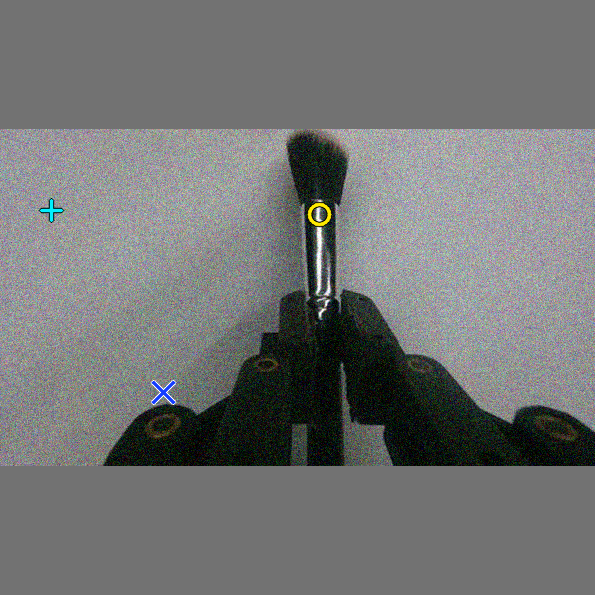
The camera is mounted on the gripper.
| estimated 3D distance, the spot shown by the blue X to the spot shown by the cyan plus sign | 10.7 cm |
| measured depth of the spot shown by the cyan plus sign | 14.8 cm |
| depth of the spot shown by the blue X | 12.5 cm |
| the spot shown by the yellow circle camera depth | 9.8 cm |
